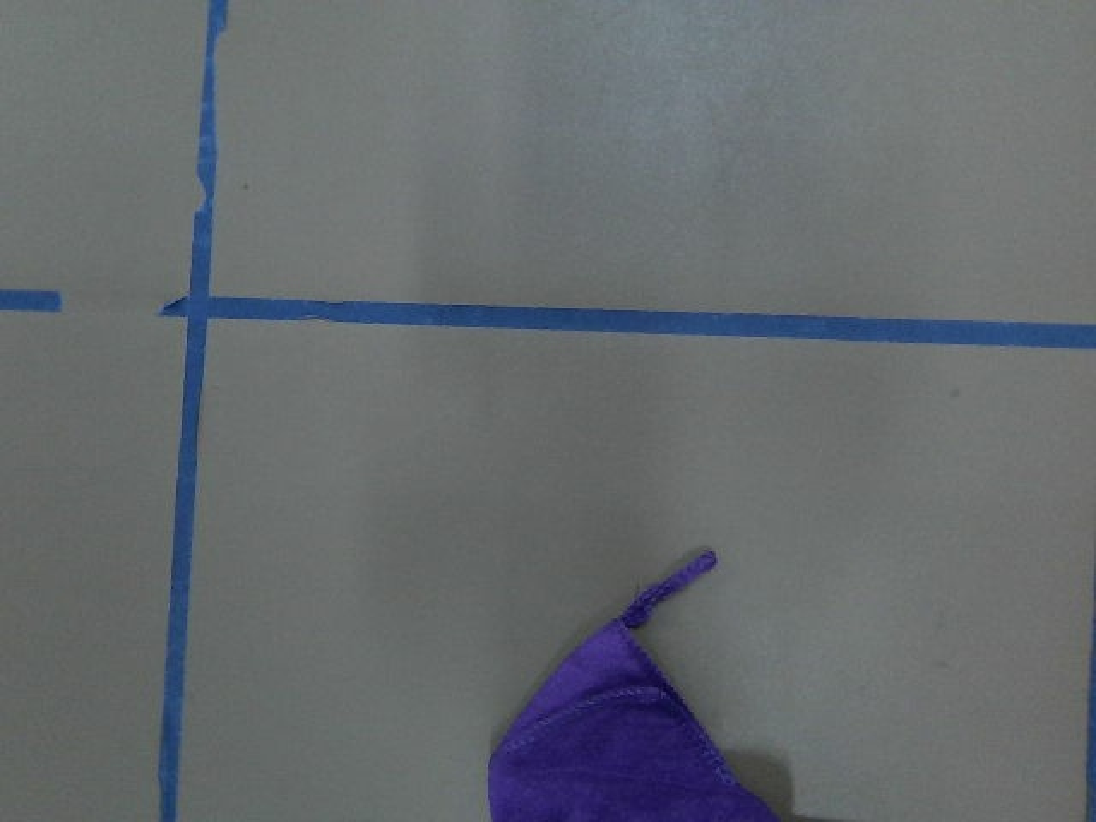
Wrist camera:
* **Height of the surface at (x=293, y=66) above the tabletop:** 0 centimetres
